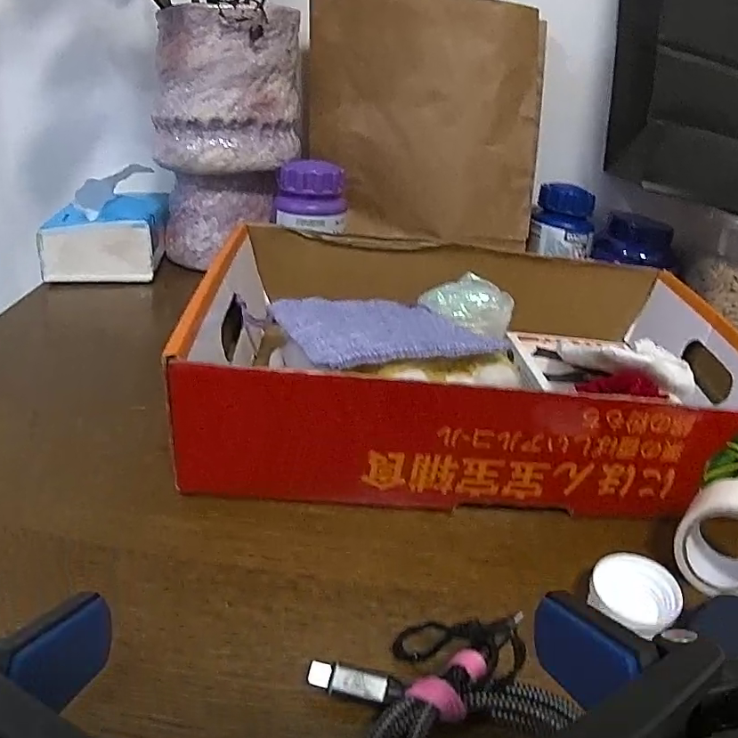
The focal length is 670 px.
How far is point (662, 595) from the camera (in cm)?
24.4
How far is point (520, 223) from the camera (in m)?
0.557
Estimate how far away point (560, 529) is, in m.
0.302
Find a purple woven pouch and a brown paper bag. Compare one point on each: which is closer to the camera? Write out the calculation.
Purple woven pouch: pixel (340, 336), depth ≈ 32.0 cm
Brown paper bag: pixel (425, 91), depth ≈ 50.8 cm
Compare the depths: 32.0 < 50.8
Closer to the camera: purple woven pouch
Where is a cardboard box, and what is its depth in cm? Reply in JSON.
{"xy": [256, 432], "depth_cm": 28.6}
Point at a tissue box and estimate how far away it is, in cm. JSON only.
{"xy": [117, 243], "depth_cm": 52.9}
